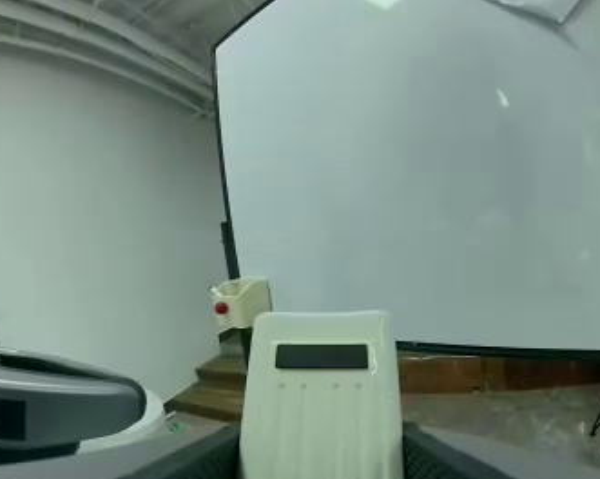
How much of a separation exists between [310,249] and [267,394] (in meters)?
0.54

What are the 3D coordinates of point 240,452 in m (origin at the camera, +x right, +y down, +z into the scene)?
(-0.021, 0.067, 0.071)

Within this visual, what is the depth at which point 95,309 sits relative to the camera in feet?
5.29

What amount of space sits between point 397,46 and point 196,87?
7.597 ft

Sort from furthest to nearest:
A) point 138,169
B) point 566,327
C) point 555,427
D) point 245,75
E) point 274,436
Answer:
point 138,169 → point 555,427 → point 245,75 → point 566,327 → point 274,436

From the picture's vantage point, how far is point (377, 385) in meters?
0.08

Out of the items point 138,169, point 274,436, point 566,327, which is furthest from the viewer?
point 138,169

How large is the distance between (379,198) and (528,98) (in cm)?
30.1

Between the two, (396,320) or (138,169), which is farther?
(138,169)

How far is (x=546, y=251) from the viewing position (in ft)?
1.06

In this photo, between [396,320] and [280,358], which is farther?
[396,320]

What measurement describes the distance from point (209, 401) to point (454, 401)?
5.555 ft

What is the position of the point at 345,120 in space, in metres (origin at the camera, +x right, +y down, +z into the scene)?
(0.088, -0.241, 0.541)

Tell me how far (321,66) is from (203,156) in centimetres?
243.2

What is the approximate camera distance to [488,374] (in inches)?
53.56

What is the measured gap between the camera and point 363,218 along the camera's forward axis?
0.53 metres

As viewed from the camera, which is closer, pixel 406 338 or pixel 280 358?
pixel 280 358

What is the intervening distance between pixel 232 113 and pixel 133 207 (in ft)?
5.41

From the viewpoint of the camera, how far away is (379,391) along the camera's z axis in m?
0.08

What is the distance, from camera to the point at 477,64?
1.226 ft

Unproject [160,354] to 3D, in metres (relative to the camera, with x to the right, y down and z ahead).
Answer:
(-1.149, 0.893, 1.981)

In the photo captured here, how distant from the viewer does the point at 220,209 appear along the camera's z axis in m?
2.86

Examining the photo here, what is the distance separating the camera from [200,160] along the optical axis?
8.784 ft
